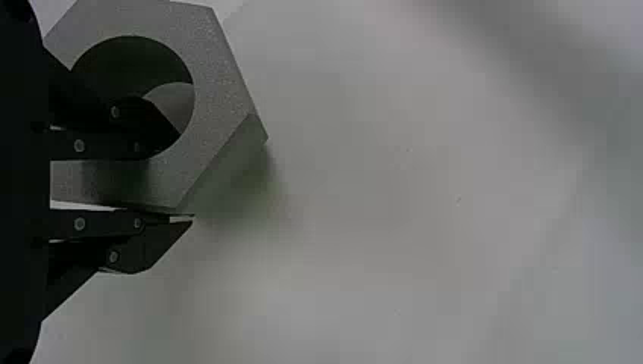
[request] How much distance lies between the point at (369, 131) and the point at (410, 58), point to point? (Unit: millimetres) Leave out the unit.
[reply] 60
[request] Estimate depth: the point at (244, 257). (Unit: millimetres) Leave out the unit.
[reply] 195
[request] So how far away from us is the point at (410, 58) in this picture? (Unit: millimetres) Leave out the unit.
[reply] 222
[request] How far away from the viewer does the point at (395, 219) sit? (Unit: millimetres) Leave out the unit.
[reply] 207
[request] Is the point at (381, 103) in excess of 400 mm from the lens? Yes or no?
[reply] No
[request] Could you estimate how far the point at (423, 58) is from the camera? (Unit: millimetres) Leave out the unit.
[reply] 223
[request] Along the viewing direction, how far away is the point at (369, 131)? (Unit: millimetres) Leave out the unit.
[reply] 213
